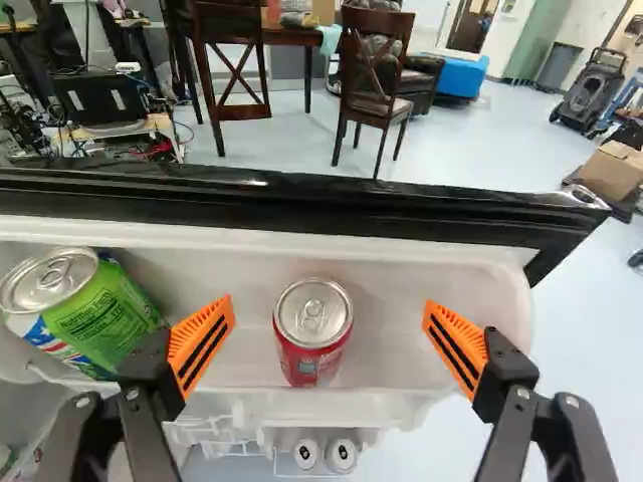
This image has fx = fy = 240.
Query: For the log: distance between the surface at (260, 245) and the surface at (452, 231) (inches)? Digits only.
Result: 4.9
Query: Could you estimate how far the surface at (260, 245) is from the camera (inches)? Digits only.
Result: 6.1
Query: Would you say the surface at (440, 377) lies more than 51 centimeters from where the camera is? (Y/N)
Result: N
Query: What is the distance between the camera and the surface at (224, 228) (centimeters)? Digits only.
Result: 15.5
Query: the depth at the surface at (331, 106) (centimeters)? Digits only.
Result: 291.2
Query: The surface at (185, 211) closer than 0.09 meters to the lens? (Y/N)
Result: N
